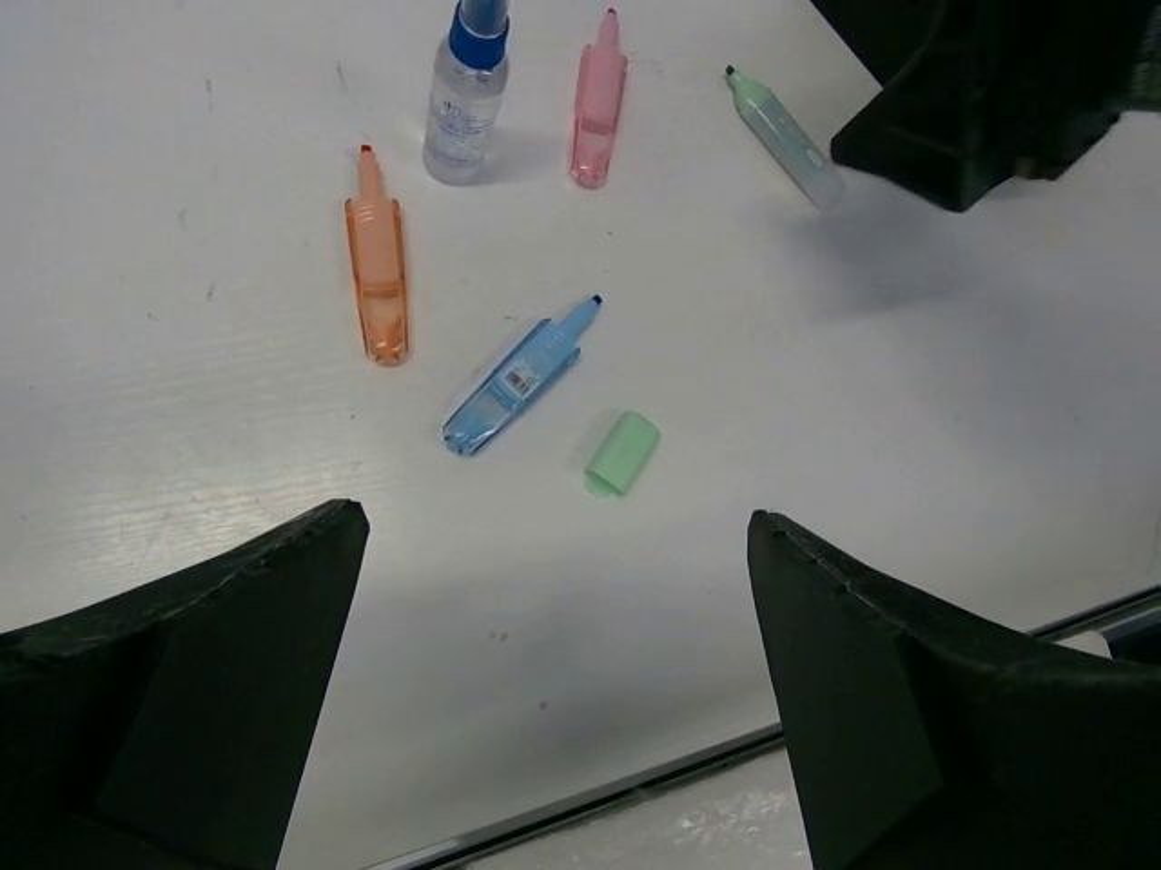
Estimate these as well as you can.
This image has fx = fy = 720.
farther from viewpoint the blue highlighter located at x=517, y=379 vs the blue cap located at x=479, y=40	blue highlighter
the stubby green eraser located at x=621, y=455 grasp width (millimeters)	24
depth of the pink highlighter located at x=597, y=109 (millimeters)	393
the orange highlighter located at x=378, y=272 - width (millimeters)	26
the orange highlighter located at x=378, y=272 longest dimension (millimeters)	114
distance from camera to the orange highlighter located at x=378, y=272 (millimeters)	343
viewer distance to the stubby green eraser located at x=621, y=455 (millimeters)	362
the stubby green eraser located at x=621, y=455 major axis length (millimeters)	43
